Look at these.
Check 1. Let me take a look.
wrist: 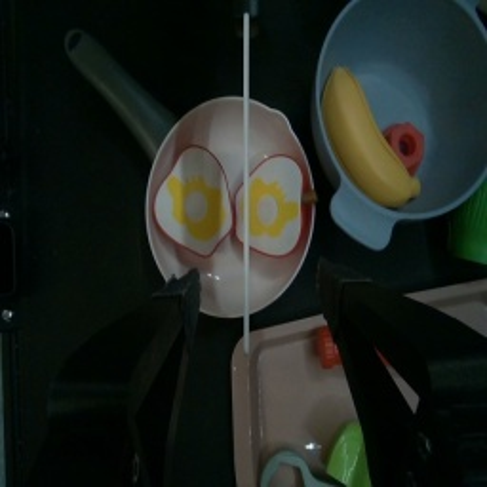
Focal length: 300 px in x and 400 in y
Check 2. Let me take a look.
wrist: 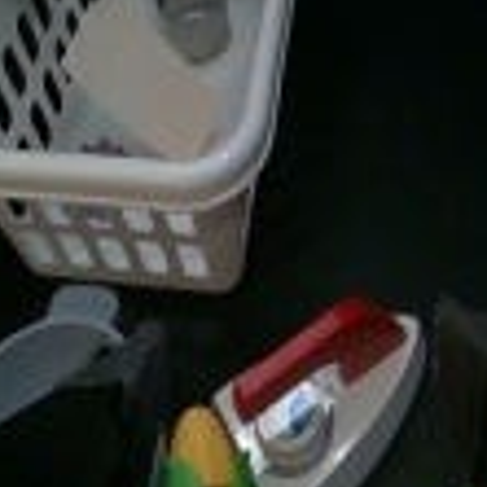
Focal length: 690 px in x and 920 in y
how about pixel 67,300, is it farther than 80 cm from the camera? No
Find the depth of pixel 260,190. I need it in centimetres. 46.3 cm
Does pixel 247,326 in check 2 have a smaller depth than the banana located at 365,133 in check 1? No
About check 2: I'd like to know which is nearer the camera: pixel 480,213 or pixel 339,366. Pixel 339,366
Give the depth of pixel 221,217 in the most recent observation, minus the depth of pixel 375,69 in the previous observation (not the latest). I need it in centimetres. 14.3 cm
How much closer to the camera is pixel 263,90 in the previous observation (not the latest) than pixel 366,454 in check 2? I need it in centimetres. 11.0 cm
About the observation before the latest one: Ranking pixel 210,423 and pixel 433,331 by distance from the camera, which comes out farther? Pixel 210,423
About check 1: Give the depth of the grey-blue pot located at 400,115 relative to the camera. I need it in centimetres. 23.1 cm
